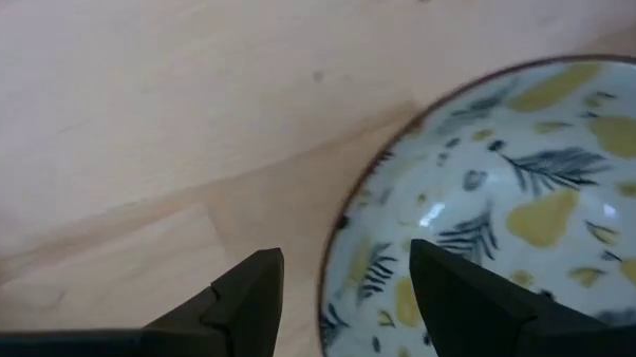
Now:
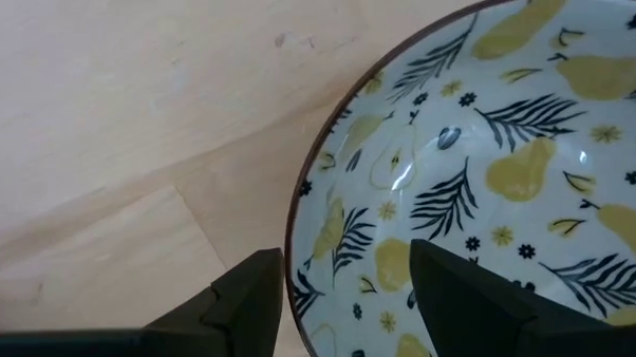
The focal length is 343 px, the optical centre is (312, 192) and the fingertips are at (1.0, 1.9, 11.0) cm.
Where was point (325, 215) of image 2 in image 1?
[354, 249]
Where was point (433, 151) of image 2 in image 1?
[459, 192]
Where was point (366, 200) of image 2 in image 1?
[391, 235]
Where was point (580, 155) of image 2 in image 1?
[604, 207]
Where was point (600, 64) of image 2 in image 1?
[631, 126]
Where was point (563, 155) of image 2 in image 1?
[587, 206]
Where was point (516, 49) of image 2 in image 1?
[550, 105]
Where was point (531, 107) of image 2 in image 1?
[559, 158]
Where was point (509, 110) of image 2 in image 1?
[536, 159]
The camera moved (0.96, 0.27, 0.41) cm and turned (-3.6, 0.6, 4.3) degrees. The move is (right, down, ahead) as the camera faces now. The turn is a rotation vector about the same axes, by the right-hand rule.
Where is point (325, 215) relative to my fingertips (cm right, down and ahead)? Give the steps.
Same point in image 1: (354, 249)
Lens distortion: small
Without the rotation = (354, 249) rotated by (3.6, -0.6, -4.3) degrees = (353, 224)
Shift in x = 353 - 325 = 28 px
Pixels from centre = 353 - 312 = 41 px
Depth = (focal length × move right - pixels from centre × move ahead) / shift = (343 × 0.96 - 41 × 0.41) / 28 = (329.28 - 16.81) / 28 = 312.47 / 28 = 11.2 cm
Right of the camera = (x - centre x) × depth / focal length = (325 - 312) × 11.2 / 343 = 0.4 cm
Down from the camera = (y - centre y) × depth / focal length = (215 - 192) × 11.2 / 343 = 0.8 cm
Offset = (right, down, depth) - fingertips = (0.4, 0.8, 11.2) - (1.0, 1.9, 11.0) = (-0.6, -1.1, 0.2) cm
Would closing now pinch that exact spot? maybe
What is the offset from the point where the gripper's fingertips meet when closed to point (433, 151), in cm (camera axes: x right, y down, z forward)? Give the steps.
Same point in image 1: (459, 192)
Lens distortion: small
Without the rotation = (459, 192) rotated by (3.6, -0.6, -4.3) degrees = (454, 160)
Shift in x = 454 - 433 = 21 px
Pixels from centre = 454 - 312 = 142 px
Depth = (focal length × move right - pixels from centre × move ahead) / shift = (343 × 0.96 - 142 × 0.41) / 21 = (329.28 - 58.22) / 21 = 271.06 / 21 = 12.9 cm
Right of the camera = (x - centre x) × depth / focal length = (433 - 312) × 12.9 / 343 = 4.6 cm
Down from the camera = (y - centre y) × depth / focal length = (151 - 192) × 12.9 / 343 = -1.5 cm
Offset = (right, down, depth) - fingertips = (4.6, -1.5, 12.9) - (1.0, 1.9, 11.0) = (3.6, -3.4, 1.9) cm
Would closing now pinch that exact spot? no
